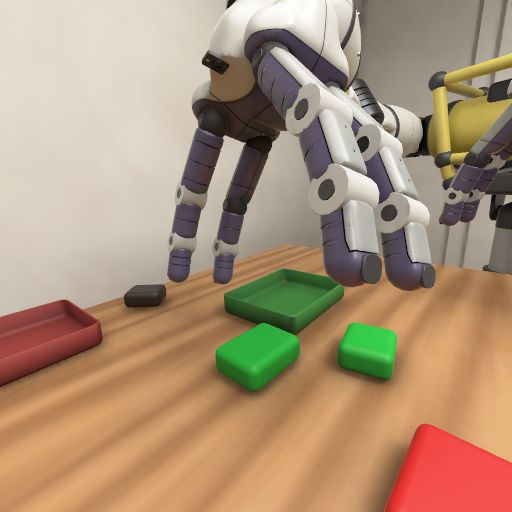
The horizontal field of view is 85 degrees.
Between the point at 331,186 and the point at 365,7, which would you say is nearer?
the point at 331,186

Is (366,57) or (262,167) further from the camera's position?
(366,57)

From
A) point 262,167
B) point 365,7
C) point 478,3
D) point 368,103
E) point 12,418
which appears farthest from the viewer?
point 365,7

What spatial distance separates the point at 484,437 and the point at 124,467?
0.250 metres

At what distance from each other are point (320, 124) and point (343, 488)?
0.211m

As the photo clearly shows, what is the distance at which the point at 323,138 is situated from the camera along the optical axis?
5.62 inches

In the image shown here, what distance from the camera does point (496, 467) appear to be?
0.149m

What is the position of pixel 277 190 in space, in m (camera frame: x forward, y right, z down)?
(1.468, 0.114, -0.346)

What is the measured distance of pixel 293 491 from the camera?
0.545ft

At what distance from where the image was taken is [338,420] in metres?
0.215

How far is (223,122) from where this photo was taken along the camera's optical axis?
27.8cm

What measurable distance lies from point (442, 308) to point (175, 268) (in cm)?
37.4

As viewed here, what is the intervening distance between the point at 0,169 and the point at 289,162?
1212mm

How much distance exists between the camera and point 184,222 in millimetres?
308

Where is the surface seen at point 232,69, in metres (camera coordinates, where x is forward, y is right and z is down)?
(0.241, -0.020, -0.162)

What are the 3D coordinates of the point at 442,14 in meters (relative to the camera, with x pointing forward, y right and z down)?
(1.682, 1.129, -1.462)

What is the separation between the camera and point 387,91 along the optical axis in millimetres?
1944

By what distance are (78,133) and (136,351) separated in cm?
69.3

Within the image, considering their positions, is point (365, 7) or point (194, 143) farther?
point (365, 7)

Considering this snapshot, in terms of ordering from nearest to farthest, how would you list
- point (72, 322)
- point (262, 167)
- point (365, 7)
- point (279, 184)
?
point (262, 167) < point (72, 322) < point (279, 184) < point (365, 7)

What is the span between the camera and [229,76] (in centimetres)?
24.8

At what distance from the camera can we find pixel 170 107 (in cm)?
93.0

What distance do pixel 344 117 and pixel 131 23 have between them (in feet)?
3.160
